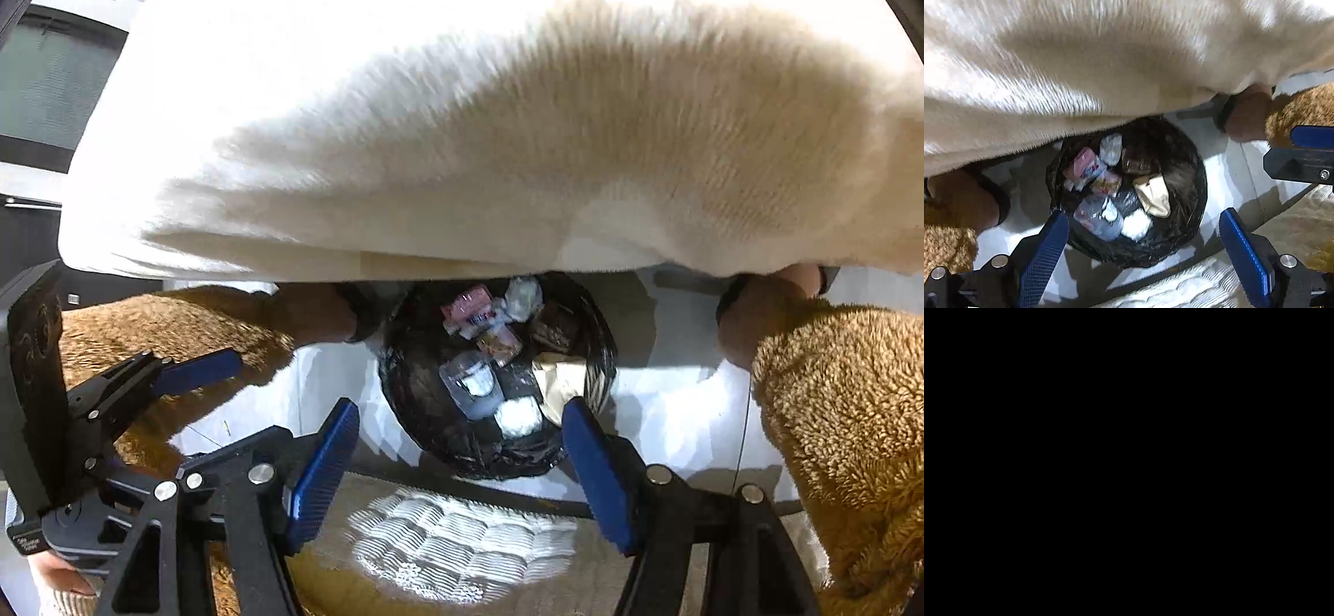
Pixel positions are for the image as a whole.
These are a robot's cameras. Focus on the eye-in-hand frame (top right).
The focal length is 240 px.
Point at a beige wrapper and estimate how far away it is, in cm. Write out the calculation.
Position in the image: (1153, 196)
Endpoints: (1146, 177), (1161, 217)
Span in pixels = sqrt((1161 - 1146)**2 + (217 - 177)**2) = 43 px
True span ~ 8.2 cm
Distance = focal length * true span / span in pixels = 240 * 8.2 / 43 = 45.8 cm
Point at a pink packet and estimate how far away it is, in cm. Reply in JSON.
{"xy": [1085, 165], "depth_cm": 41.8}
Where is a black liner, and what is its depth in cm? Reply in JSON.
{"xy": [1175, 231], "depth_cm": 39.2}
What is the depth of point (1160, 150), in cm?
43.9
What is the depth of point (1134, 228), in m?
0.442
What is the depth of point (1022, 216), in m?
0.416
